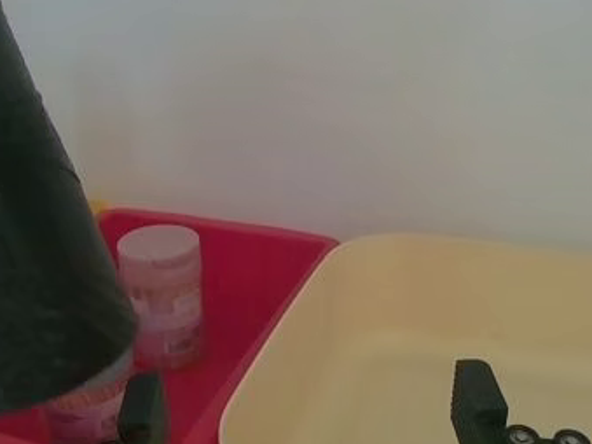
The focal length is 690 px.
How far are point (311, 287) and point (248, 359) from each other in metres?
0.066

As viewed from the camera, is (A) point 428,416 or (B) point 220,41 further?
(B) point 220,41

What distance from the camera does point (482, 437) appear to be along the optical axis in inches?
5.96

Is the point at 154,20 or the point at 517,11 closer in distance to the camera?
the point at 517,11

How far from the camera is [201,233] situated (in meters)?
0.470

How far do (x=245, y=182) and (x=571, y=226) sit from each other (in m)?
0.233

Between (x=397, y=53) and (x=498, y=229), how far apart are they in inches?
5.44

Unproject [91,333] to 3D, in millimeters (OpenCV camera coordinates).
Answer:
(-49, 27, 163)

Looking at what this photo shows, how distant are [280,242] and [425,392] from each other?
0.131m

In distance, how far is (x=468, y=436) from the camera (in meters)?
0.158

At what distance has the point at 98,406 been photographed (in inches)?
12.15

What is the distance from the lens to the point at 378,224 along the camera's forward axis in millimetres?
499

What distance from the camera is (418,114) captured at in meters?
0.463

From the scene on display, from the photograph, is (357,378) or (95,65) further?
(95,65)

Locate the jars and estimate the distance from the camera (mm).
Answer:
[158, 285], 395 mm

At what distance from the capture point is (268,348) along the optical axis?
0.324 metres

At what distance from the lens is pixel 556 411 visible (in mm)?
390

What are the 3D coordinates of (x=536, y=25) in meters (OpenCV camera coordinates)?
(0.146, -0.119, 0.420)
